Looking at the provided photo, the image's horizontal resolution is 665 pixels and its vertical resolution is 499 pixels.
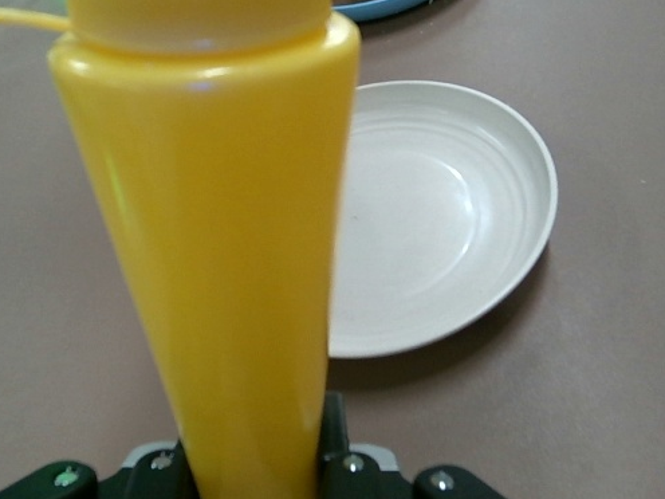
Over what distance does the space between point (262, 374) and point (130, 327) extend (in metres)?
0.256

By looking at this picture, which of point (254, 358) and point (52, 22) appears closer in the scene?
point (254, 358)

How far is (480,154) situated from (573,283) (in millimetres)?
93

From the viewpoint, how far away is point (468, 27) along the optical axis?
0.408 metres

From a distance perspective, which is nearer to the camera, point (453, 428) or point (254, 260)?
point (254, 260)

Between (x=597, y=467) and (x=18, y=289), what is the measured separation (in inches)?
14.21

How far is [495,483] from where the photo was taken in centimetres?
21.1

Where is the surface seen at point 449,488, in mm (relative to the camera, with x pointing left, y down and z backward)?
(-24, 49, -109)

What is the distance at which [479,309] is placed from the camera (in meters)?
0.228

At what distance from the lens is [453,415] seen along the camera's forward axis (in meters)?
0.231

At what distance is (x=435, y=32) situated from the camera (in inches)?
16.32

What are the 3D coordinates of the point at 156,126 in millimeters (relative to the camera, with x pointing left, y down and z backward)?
(18, -13, -53)

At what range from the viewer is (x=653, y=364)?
22.5 centimetres

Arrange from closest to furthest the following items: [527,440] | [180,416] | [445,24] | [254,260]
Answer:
1. [254,260]
2. [180,416]
3. [527,440]
4. [445,24]

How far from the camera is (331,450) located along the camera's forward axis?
4.99 inches

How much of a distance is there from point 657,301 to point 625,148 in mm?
100

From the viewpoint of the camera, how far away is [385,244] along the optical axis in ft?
0.953

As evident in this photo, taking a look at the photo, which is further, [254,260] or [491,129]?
[491,129]

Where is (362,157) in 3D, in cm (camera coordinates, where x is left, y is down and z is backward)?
(-1.9, -6.0, -33.6)

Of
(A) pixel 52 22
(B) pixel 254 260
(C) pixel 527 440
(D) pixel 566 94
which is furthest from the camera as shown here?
(A) pixel 52 22

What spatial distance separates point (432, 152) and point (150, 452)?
0.251 meters

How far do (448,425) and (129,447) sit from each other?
158 millimetres

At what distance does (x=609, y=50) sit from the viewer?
0.351m
